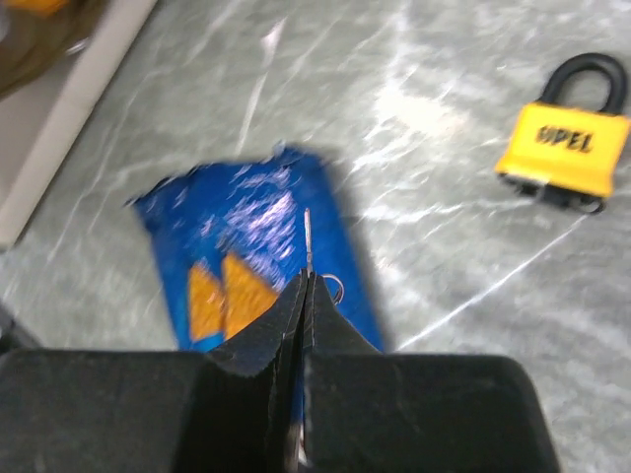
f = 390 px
Estimate the true distance between the spot at (541, 111) and the spot at (157, 299). Measure in mm. Roughly is fine. Reply in plain English.

Best guess: 328 mm.

What's the depth of the spot at (284, 249) in this frame in mm? Roughly is fine. Reply in plain English.

235 mm, roughly.

At what distance from the camera does the spot at (599, 404) appear in mm? Roughly is fine. Reply in plain English.

Close to 203 mm.

Which lies at the greater depth: the spot at (157, 299) or the spot at (362, 56)? Reply in plain English.

The spot at (157, 299) is more distant.

Tell me the distance from the viewpoint to the spot at (176, 58). Measure in mm. Roughly is fine. Reply in plain English.

Around 301 mm.

